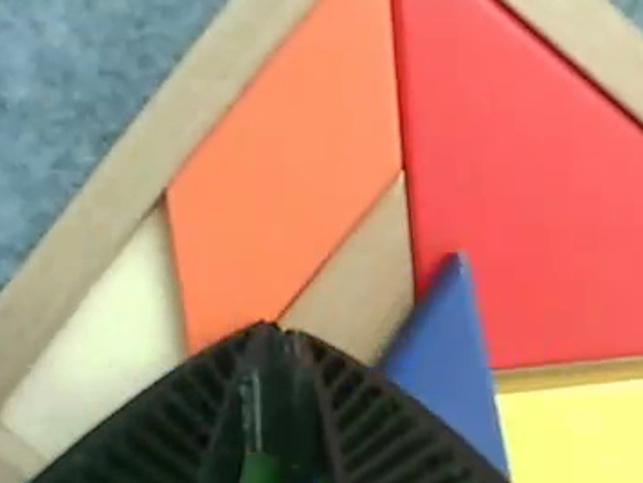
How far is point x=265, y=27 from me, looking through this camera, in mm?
Estimated at 115 millimeters.

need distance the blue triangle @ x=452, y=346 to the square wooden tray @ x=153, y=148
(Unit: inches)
roughly 2.0 inches

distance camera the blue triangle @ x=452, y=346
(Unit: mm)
Close to 117 millimeters.

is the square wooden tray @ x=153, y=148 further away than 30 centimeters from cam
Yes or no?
No

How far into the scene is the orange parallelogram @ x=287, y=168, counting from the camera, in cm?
That's 11.8 centimeters.

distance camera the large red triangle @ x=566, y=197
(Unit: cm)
11.9 centimeters.

